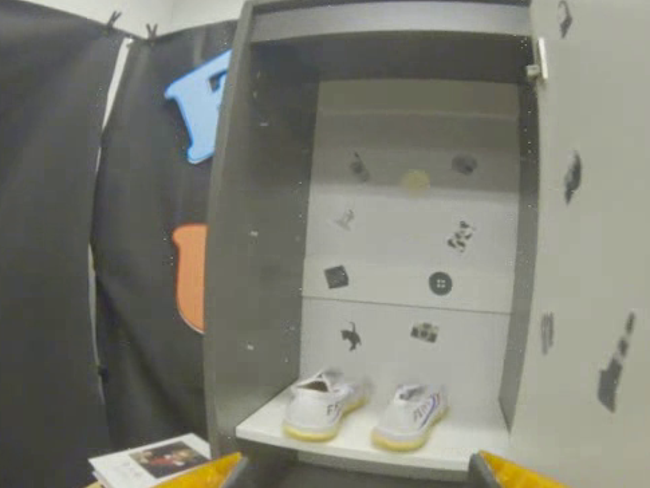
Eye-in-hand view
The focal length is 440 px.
Depth to the booklet at (152,464), please. about 691mm
Tell me the distance from the camera to the tall grey shoe cabinet at (272,246). about 621mm
The spot at pixel (292,188) is how far from the camera? about 676mm
What's the camera's distance to the spot at pixel (491,400)? about 626mm
Depth estimate for the spot at pixel (125,236), please. about 1074mm
Give me the range from the camera to the spot at pixel (146,192). about 1097mm
I need to know: is the spot at pixel (118,213) over 600mm from the camera? (Y/N) Y
Find the depth of the spot at pixel (204,43). about 1127mm
